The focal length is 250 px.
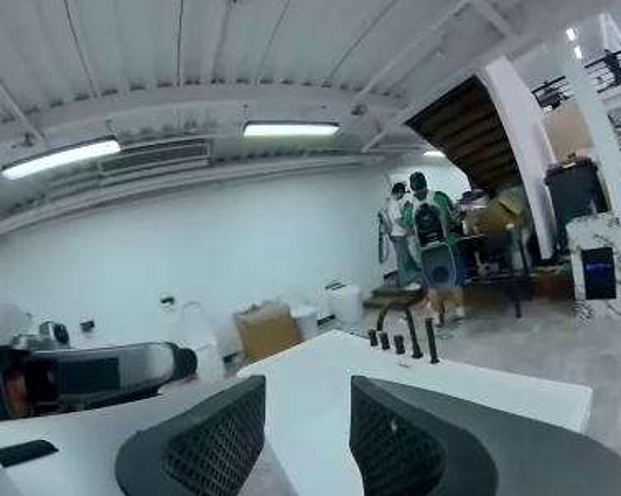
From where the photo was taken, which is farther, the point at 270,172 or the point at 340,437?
the point at 270,172

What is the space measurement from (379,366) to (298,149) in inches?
146.77

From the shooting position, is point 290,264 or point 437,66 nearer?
point 437,66

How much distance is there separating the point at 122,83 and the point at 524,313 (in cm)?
423.4

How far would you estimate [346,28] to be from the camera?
1755 mm

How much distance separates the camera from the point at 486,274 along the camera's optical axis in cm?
257.6

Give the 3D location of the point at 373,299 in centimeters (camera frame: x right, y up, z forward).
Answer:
(110.2, -89.2, 424.2)

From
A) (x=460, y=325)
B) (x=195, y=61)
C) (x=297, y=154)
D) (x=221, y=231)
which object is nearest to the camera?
(x=195, y=61)

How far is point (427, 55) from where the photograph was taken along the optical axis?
2.266 meters

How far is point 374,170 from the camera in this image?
5.001 m

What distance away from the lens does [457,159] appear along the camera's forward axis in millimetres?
3955

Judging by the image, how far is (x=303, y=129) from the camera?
9.019ft

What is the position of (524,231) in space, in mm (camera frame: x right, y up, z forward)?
(2384, 198, 2289)

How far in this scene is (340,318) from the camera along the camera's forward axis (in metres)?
3.727

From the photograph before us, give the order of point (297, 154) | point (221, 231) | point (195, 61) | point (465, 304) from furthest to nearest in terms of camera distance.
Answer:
point (297, 154) > point (221, 231) > point (465, 304) > point (195, 61)

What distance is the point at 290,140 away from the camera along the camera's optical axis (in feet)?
12.010

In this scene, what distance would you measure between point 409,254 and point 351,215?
4.296ft

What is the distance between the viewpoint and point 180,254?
316.3 cm

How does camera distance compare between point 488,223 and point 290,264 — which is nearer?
point 488,223

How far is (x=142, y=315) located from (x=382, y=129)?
436.1 centimetres

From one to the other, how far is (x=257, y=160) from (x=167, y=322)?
8.467 feet

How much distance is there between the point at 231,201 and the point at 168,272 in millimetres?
1369

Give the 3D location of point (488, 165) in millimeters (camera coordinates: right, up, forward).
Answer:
(3149, 1471, 3789)
